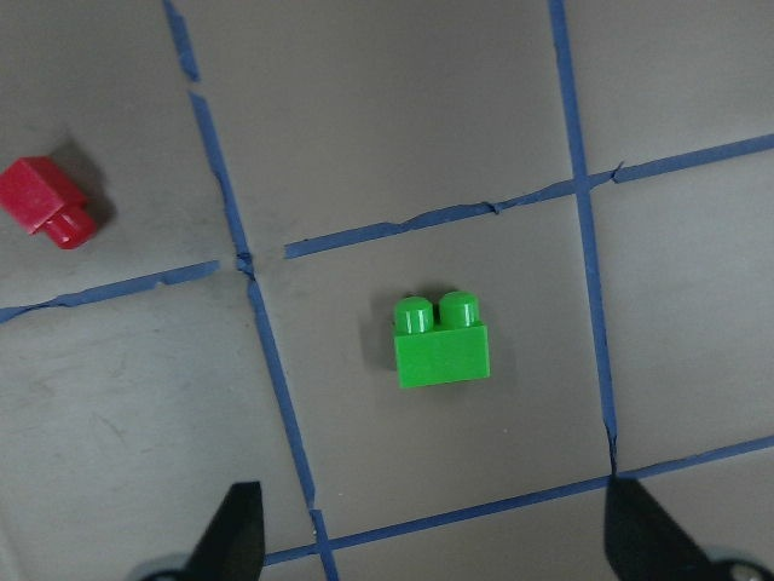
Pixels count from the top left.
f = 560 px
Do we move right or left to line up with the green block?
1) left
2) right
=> 2) right
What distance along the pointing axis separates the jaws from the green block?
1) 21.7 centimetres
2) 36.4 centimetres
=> 1) 21.7 centimetres
